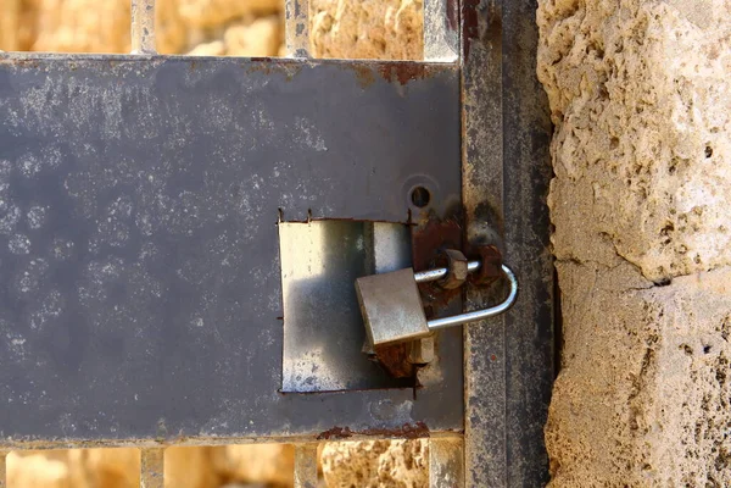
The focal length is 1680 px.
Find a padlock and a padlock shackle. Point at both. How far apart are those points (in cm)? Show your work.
Padlock: pixel (407, 308), depth ≈ 98.6 cm
Padlock shackle: pixel (476, 312), depth ≈ 99.8 cm
Offset across the image ≈ 4.2 cm
Depth offset = 99.8 − 98.6 = 1.2 cm
Total distance = √(offset across the image² + depth offset²) = √(4.2² + 1.2²) = 4.4 cm
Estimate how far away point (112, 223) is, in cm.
99.4
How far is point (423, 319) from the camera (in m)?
0.984
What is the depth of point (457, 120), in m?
1.022
